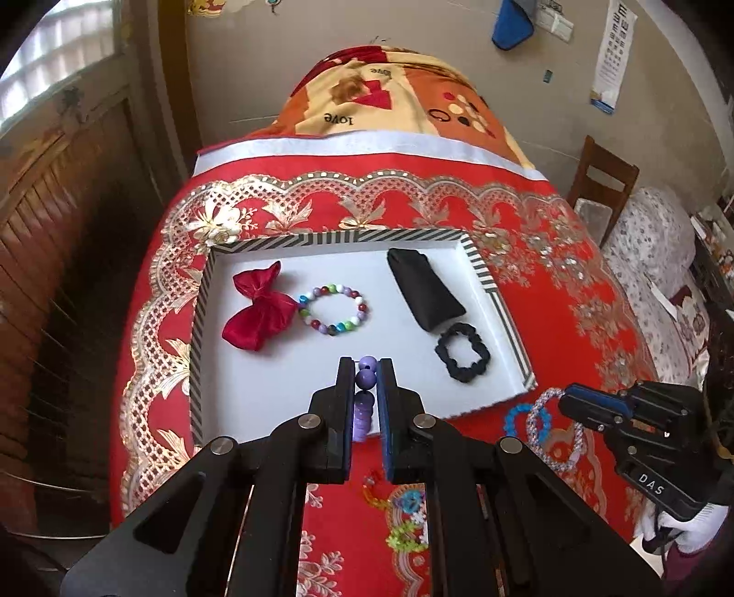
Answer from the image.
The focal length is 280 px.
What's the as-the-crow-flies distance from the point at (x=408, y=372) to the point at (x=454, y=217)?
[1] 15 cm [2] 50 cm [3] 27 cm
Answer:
[3] 27 cm
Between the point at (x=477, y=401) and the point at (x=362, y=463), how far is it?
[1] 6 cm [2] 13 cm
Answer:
[2] 13 cm
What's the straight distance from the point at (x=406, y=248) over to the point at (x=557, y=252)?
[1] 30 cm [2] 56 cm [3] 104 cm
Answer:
[1] 30 cm
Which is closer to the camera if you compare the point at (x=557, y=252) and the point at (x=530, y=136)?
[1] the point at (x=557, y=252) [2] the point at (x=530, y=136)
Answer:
[1] the point at (x=557, y=252)
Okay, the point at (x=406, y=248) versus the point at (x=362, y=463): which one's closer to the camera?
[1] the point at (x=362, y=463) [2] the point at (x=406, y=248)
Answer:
[1] the point at (x=362, y=463)
